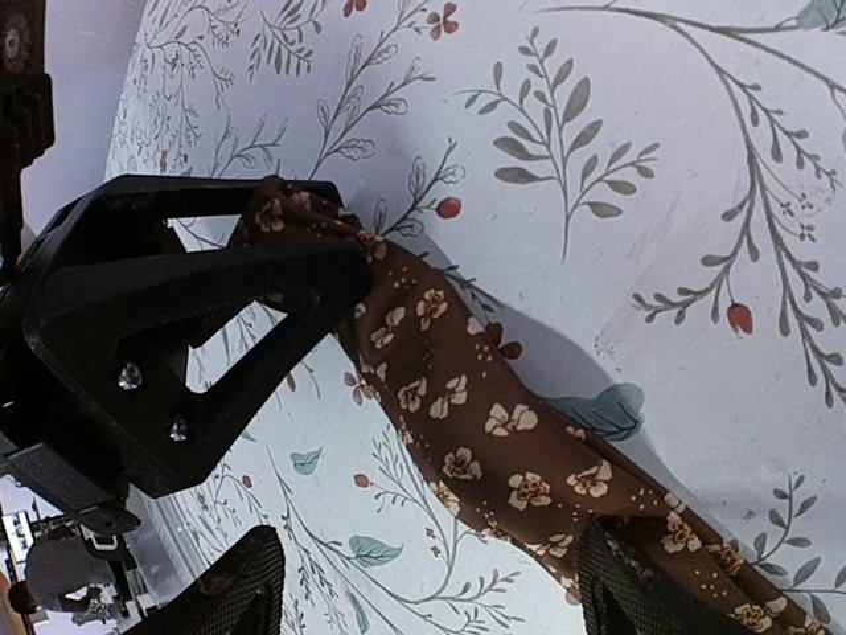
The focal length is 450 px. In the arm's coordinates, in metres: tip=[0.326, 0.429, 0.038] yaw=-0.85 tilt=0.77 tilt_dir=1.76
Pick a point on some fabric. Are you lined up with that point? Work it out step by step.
Fabric: pixel (512, 466)
Spot straight below the gripper: (475, 514)
Gap right in the image: about 0.010 m
Gap up in the image: about 0.016 m
Image right, in the arm's axes = (cos(yaw), sin(yaw)) = (cos(-0.85), sin(-0.85)) = (0.660, -0.751)
Image up, in the arm's axes = (-sin(yaw), cos(yaw)) = (0.751, 0.660)
Move = gap right * image right + gap up * image up = 0.010 * (0.660, -0.751) + 0.016 * (0.751, 0.660) = (0.019, 0.003) m
Goal = tip + move = (0.326, 0.429) + (0.019, 0.003) = (0.345, 0.432) m
Length of the move = sqrt(0.019^2 + 0.003^2) = 0.019 m
Lined up (within 0.02 m)? 0.019 < 0.02, so yes
